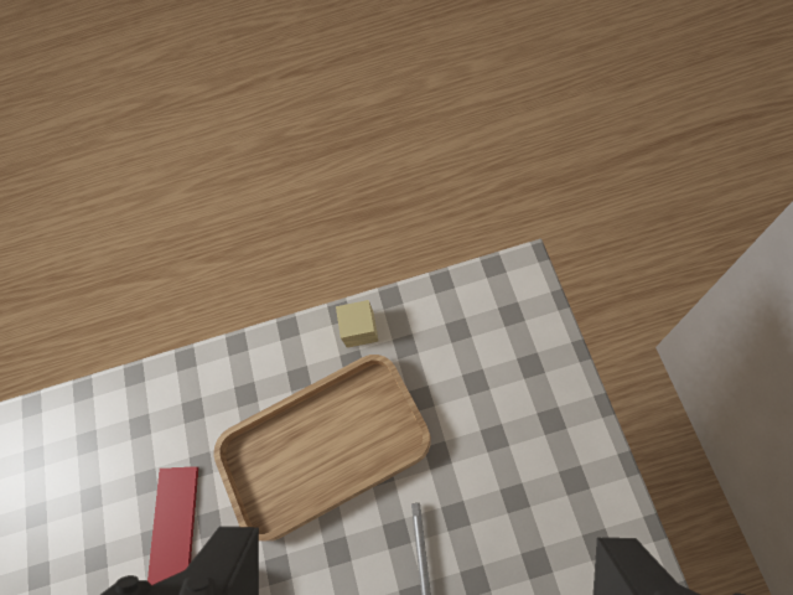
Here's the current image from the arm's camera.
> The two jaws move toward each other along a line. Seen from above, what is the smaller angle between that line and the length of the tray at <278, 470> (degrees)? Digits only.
29
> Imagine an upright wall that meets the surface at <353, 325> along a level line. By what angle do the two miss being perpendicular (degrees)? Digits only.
0
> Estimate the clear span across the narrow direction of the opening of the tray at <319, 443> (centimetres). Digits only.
9
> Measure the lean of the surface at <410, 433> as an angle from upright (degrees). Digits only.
90
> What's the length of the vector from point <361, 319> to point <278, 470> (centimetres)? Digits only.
15
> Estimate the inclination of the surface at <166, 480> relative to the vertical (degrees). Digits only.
90
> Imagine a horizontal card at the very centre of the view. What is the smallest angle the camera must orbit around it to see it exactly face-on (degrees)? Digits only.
23
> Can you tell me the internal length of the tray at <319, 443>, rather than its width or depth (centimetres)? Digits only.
16
